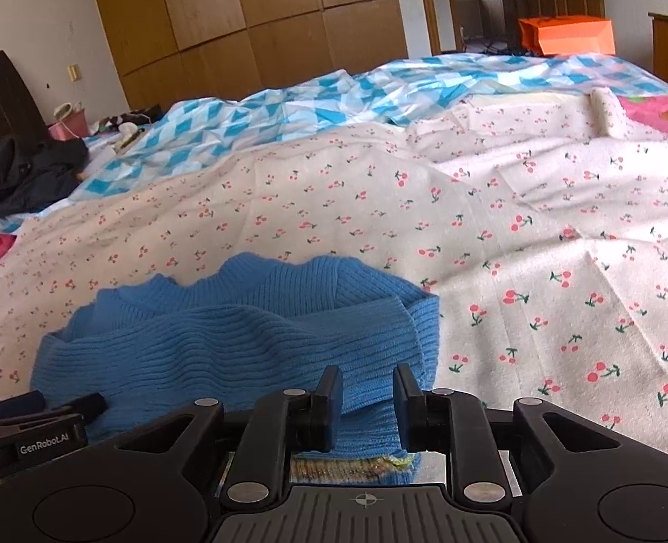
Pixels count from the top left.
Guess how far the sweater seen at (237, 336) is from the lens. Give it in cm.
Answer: Approximately 25.0 centimetres.
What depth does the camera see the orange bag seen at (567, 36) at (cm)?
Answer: Approximately 83.4 centimetres.
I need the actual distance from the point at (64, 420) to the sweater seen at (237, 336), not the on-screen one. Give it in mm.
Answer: Approximately 123 millimetres.
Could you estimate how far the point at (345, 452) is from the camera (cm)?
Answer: Approximately 17.7 centimetres.
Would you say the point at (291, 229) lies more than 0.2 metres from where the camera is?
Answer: Yes.
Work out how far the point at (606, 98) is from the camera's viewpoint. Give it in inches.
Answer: Approximately 17.8 inches.
